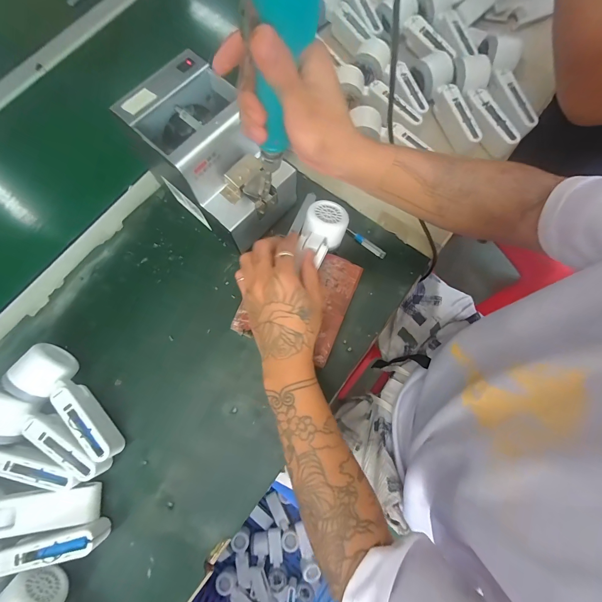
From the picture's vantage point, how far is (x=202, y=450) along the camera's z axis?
39.2 centimetres

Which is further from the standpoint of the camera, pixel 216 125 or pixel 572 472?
pixel 216 125

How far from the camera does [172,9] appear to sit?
68.4 cm

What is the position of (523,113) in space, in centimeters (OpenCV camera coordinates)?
(34.1, -28.8, 46.1)

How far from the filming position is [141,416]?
0.40m

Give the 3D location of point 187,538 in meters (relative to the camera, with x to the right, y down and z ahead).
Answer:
(-0.137, 0.286, 0.364)

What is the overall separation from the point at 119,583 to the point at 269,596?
2.670 feet

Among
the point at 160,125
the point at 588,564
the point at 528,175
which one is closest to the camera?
the point at 588,564

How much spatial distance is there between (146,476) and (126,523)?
55 millimetres

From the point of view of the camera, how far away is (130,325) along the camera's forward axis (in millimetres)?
424

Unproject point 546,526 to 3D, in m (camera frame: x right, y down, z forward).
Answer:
(0.160, 0.147, 0.197)

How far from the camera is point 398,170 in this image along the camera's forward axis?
30.3 centimetres

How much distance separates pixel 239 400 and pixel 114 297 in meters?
0.23

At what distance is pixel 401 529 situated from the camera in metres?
0.49

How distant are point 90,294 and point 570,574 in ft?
1.81

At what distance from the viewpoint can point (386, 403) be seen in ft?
1.75

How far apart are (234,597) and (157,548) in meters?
0.84

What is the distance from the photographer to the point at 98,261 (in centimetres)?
44.4

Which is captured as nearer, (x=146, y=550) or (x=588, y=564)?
(x=588, y=564)

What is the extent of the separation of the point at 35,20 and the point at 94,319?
0.94 m

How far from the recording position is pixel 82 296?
431 millimetres

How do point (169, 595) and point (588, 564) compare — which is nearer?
point (588, 564)

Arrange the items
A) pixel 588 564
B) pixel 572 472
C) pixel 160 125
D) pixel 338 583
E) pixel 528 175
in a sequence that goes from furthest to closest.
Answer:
pixel 160 125, pixel 528 175, pixel 338 583, pixel 572 472, pixel 588 564
